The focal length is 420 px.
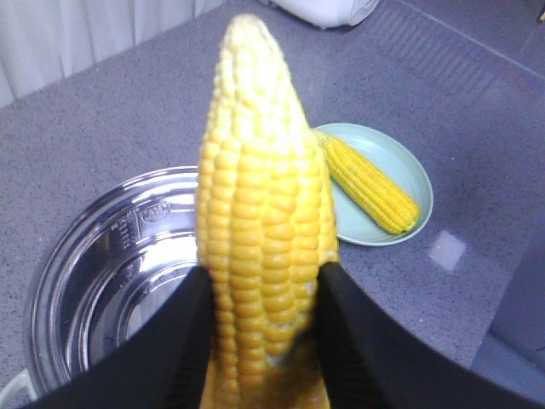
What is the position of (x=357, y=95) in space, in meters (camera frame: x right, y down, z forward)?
(0.156, -0.142, 0.708)

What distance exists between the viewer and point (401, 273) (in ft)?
1.694

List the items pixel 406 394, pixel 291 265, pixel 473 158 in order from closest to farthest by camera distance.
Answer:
pixel 406 394, pixel 291 265, pixel 473 158

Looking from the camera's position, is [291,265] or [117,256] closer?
[291,265]

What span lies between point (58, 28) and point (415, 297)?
0.568 metres

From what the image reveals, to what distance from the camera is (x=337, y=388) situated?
0.278 ft

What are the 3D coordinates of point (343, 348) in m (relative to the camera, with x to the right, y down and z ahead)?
(0.014, 0.030, 0.077)

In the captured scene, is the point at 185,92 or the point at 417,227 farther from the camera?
the point at 185,92

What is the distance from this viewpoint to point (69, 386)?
0.067 meters

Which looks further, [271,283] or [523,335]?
[523,335]

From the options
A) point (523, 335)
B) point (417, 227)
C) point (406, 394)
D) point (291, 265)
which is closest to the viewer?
point (406, 394)

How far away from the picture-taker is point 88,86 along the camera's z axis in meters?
0.626

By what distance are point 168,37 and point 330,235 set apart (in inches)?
27.46

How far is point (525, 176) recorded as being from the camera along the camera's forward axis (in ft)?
2.159

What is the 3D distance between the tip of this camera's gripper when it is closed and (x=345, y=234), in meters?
0.415

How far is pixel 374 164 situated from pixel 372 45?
306 mm

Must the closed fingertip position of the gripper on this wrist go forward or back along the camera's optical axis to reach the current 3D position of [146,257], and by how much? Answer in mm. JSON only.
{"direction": "forward", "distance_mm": 295}

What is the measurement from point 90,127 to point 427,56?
2.006 ft

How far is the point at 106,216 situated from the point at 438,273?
39.4 cm

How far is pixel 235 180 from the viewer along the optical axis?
0.108 metres

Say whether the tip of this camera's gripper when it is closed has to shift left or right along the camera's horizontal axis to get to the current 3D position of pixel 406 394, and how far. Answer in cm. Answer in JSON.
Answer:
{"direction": "right", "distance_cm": 2.0}

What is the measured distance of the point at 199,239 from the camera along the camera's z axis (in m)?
0.117

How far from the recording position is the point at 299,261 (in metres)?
0.095

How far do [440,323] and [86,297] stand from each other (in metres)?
0.379

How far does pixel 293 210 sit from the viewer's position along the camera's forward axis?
0.305 feet

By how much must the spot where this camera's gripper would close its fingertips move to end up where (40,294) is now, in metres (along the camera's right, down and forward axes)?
(-0.161, 0.052, 0.188)

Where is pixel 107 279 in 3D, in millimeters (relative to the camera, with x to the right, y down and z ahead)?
(-142, 90, 389)
